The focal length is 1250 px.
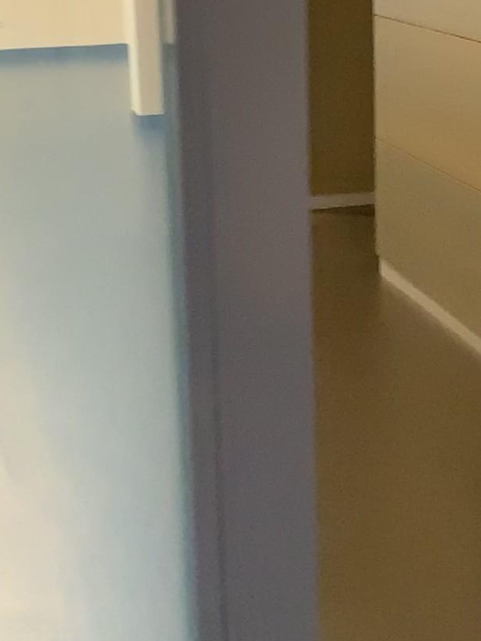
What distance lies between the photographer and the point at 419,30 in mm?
4630

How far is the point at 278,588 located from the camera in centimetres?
96

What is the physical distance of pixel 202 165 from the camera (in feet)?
2.80

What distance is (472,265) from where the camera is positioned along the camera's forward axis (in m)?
4.29

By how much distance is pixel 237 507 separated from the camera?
948 millimetres

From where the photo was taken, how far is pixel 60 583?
3.23 meters

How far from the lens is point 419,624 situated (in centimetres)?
287

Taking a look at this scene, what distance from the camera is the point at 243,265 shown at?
88cm
